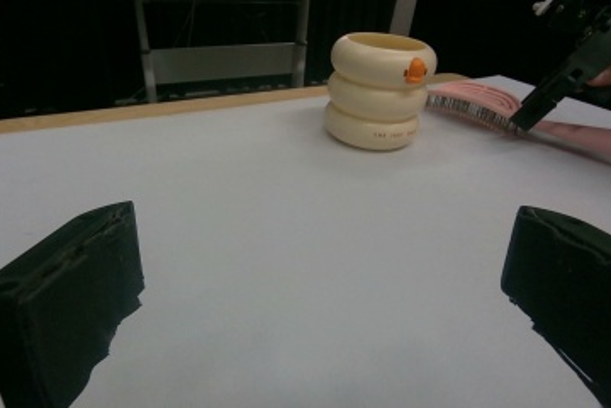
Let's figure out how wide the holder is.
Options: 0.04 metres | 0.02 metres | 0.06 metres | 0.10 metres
0.10 metres

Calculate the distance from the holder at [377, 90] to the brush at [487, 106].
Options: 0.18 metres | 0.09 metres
0.18 metres

